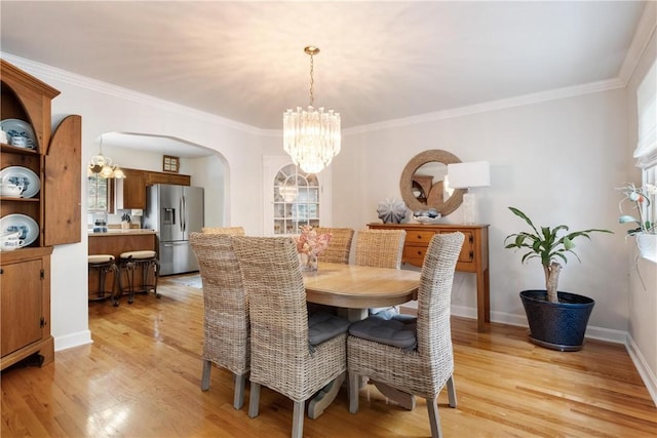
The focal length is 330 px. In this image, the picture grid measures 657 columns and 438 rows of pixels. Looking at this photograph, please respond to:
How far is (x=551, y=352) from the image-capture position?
2.78m

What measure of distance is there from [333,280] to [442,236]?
2.56 feet

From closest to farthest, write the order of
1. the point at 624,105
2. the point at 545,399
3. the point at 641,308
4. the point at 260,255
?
the point at 260,255
the point at 545,399
the point at 641,308
the point at 624,105

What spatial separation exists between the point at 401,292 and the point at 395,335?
25cm

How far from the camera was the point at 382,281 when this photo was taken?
81.4 inches

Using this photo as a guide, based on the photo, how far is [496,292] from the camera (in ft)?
11.8

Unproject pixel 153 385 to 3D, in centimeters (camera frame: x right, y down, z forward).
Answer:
(-120, 114, 224)

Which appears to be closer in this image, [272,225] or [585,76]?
[585,76]

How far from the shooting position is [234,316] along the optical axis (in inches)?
79.4

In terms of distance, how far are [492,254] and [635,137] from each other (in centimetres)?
159

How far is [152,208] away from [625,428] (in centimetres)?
694

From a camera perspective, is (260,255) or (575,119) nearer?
(260,255)

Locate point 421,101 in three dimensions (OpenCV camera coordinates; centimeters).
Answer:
(101, -128, 353)

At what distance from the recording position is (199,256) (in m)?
2.09

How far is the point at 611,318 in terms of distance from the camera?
9.98ft

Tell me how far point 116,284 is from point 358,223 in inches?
140

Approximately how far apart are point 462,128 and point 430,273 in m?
2.71

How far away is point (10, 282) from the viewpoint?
89.6 inches

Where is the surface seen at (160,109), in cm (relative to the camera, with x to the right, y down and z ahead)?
(-182, -119, 354)

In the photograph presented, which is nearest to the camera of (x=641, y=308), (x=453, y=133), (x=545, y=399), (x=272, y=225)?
(x=545, y=399)

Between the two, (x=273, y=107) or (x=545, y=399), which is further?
(x=273, y=107)

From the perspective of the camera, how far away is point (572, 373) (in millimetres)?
2395

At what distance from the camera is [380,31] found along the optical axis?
7.11ft
